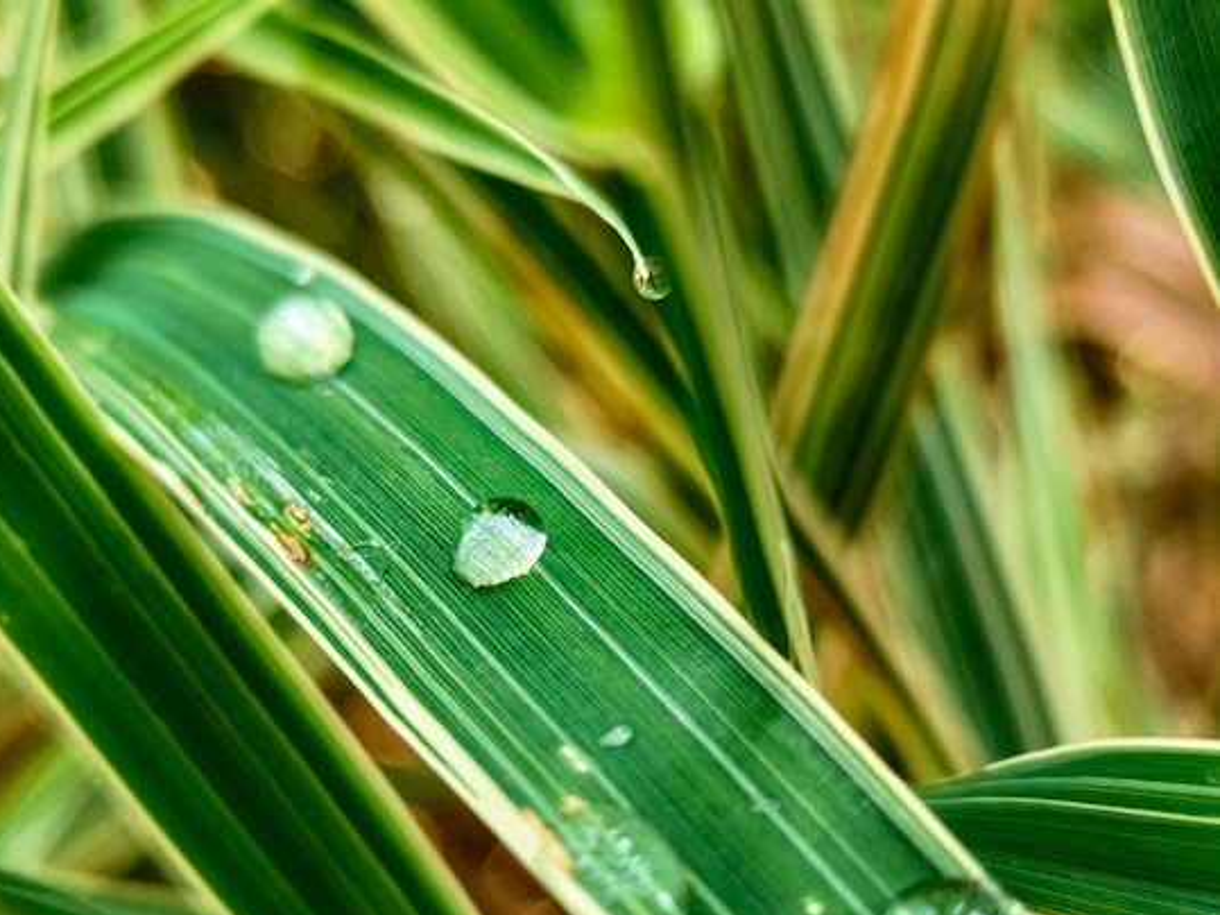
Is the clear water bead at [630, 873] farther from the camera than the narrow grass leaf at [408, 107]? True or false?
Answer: False.
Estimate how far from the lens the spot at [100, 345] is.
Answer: 92 millimetres.
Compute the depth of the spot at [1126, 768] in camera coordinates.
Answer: 80 millimetres.
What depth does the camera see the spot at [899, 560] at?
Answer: 133 millimetres.
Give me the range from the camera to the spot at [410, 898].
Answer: 82 millimetres.
